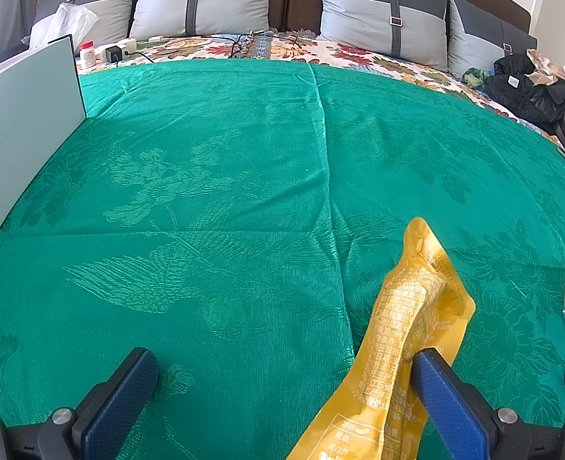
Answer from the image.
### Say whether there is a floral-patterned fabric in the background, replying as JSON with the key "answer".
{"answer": "yes"}

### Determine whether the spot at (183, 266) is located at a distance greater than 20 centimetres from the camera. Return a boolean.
False

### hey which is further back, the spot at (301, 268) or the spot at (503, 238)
spot at (503, 238)

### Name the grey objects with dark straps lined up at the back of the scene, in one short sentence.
They are pillows or cushions.

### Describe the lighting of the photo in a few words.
Bright, even indoor light

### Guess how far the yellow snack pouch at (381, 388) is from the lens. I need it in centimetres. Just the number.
8.4

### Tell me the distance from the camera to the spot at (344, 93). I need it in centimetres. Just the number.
33.4

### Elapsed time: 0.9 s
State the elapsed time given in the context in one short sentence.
The elapsed time is 0.9 s.

